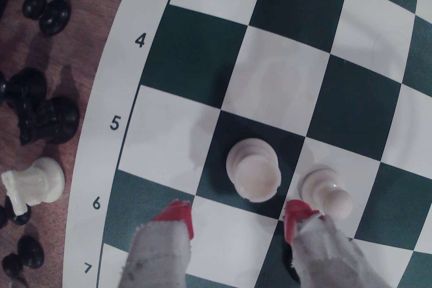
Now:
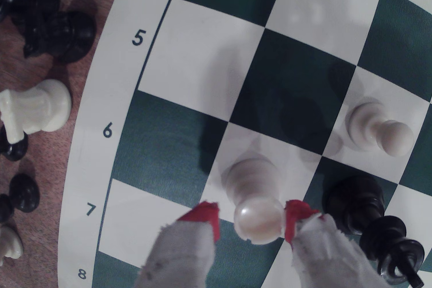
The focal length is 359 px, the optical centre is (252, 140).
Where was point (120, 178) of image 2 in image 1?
[110, 243]
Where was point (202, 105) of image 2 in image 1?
[172, 182]
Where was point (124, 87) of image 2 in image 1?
[107, 167]
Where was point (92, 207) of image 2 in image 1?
[88, 266]
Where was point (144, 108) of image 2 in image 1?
[125, 185]
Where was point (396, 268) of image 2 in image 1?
out of view
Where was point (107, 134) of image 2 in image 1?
[96, 206]
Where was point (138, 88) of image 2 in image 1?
[119, 167]
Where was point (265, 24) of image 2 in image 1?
[221, 107]
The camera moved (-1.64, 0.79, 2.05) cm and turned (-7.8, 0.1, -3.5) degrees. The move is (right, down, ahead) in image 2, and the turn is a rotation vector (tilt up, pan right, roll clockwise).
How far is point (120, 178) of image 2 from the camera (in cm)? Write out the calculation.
In image 1: (110, 243)
Lens distortion: too large to triangulate
Depth by eye ≈ 13.2 cm
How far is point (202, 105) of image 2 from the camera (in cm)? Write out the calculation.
In image 1: (172, 182)
Lens distortion: small
Corrected for the turn = (172, 182) rotated by (7.8, -0.1, 3.5) degrees = (171, 128)
Shift in x = 171 − 202 = -31 px
Pixels from centre = 171 − 252 = -81 px
Depth = (focal length × move right − pixels from centre × move ahead) / shift = (359 × (-1.64) − (-81) × 2.05) / (-31) = (-588.76 − (-166.05)) / (-31) = -422.71 / (-31) = 13.6 cm
